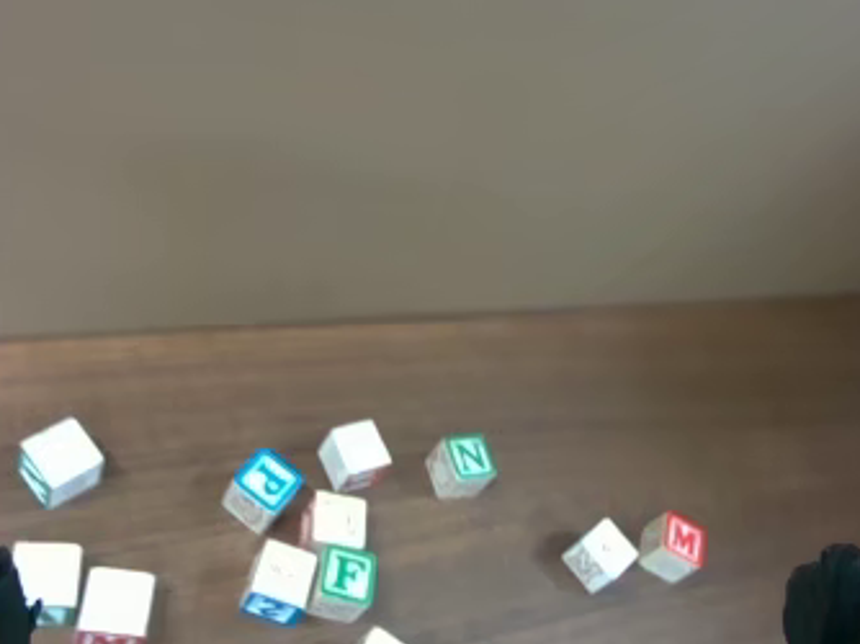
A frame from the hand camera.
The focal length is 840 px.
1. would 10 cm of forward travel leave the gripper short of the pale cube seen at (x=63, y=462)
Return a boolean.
True
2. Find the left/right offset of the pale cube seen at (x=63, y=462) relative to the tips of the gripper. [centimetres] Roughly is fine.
19 cm left
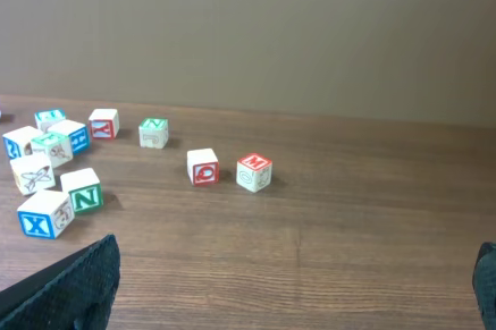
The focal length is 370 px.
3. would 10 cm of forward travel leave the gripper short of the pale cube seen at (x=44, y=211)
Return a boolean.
True
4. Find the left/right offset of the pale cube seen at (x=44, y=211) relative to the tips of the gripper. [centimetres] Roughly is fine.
22 cm left
